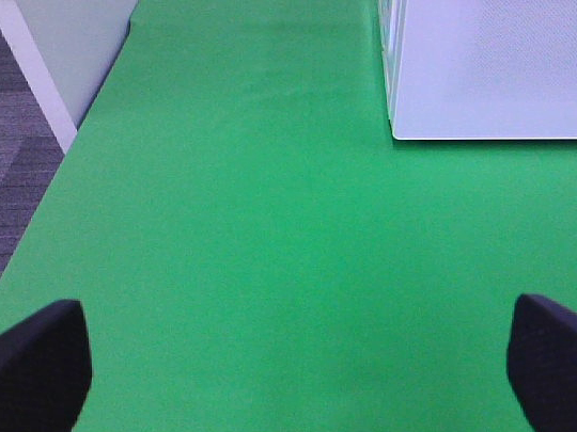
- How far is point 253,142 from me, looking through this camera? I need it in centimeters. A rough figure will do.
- Approximately 55 cm.
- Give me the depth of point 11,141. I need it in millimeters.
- Depth: 1884 mm.
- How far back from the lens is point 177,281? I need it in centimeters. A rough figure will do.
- That's 45 cm.
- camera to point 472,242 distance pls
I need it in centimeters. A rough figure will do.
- 45 cm from the camera.
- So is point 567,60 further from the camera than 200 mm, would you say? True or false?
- True.
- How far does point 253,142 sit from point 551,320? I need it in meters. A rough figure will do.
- Around 0.47 m, point to point.
